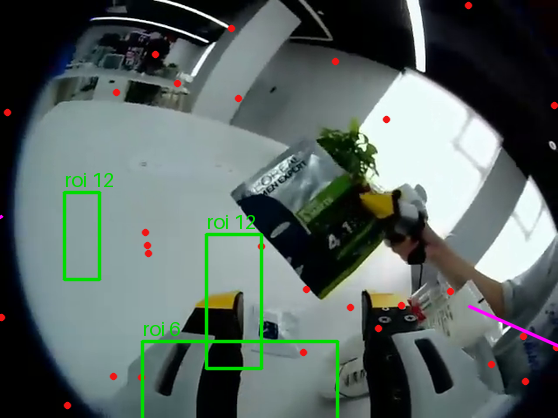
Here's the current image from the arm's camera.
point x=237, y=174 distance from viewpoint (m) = 0.458
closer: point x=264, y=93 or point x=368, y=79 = point x=368, y=79
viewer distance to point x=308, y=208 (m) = 0.198
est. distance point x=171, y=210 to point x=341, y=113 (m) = 2.541
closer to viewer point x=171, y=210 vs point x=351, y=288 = point x=171, y=210
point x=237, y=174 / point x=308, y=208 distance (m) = 0.325
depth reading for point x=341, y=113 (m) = 2.217
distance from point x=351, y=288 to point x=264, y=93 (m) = 3.210
